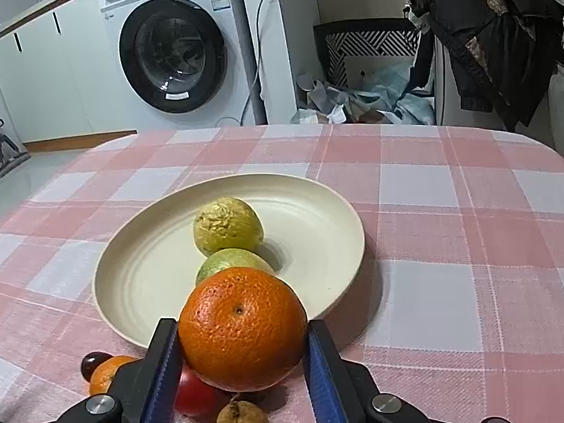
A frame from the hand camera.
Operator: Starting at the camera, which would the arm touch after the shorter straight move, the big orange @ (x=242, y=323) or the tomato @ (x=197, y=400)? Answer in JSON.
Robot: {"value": "the big orange"}
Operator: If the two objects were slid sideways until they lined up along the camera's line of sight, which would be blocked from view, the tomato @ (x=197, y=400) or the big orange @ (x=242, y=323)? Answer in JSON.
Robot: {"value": "the tomato"}
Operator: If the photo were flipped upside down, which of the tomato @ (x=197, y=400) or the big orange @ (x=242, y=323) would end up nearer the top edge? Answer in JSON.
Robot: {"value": "the tomato"}
